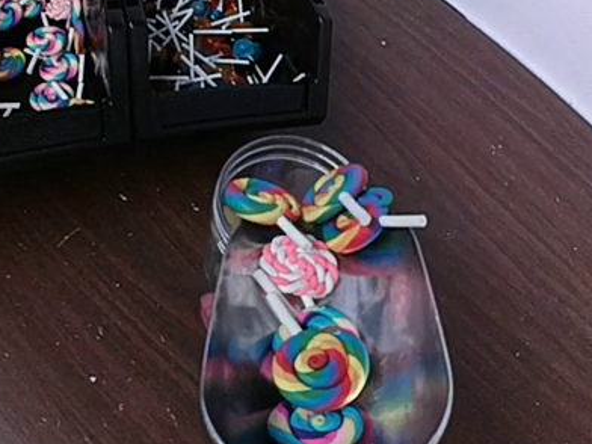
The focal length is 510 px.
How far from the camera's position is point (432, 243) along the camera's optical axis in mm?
351

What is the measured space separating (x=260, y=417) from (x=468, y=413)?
22.3cm

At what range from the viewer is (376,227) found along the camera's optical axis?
15.8 cm

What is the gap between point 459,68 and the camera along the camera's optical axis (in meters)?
0.464

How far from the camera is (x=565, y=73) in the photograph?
19.16 inches

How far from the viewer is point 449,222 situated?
36.4 cm

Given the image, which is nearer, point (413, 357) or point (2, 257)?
point (413, 357)

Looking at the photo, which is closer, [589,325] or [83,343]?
[83,343]

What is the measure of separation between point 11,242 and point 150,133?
0.117m

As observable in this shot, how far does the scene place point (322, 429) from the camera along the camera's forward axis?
0.381 ft

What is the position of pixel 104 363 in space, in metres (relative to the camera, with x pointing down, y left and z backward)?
(0.077, 0.106, -0.262)

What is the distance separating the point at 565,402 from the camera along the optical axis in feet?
1.012

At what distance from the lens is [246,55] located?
332mm

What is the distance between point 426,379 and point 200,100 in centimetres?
20.6

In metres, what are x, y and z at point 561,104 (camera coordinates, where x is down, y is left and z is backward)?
(-0.125, -0.277, -0.480)

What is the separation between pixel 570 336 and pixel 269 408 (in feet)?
1.000

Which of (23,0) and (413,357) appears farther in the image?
(23,0)
